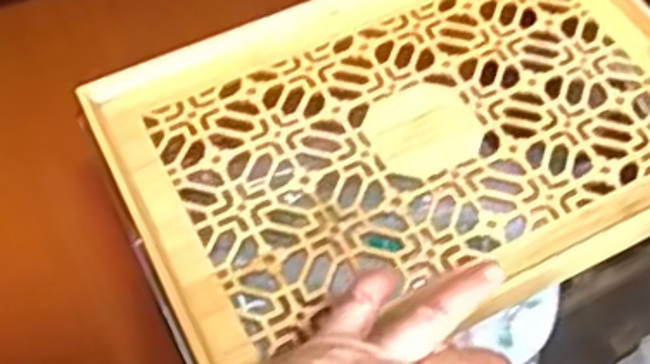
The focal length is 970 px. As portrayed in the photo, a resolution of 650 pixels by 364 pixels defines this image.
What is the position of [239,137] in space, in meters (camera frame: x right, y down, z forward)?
(-0.048, -0.025, 0.547)

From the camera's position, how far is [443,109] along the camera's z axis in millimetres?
553

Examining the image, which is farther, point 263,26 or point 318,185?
point 263,26

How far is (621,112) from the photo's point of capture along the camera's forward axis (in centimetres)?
54.3

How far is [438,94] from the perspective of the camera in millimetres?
560

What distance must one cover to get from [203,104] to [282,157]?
0.062m

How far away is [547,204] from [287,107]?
0.519ft

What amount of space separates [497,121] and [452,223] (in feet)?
0.248

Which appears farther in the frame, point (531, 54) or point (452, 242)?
point (531, 54)

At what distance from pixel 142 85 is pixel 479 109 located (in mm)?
195

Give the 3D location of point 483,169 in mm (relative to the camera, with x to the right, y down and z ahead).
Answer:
(86, -6, 522)

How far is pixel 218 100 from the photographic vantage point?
0.565 metres

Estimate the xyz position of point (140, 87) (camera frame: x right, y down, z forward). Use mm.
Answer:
(-105, -55, 564)

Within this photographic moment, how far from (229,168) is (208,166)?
0.039 ft

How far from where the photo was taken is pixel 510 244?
1.611 ft

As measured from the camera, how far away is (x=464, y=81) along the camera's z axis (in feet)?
1.848

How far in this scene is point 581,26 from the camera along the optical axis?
58.3 cm

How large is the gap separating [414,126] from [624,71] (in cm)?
13.3

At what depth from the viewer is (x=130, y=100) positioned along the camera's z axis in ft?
1.844

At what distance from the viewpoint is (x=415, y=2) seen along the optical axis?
1.979 ft

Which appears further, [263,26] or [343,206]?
[263,26]
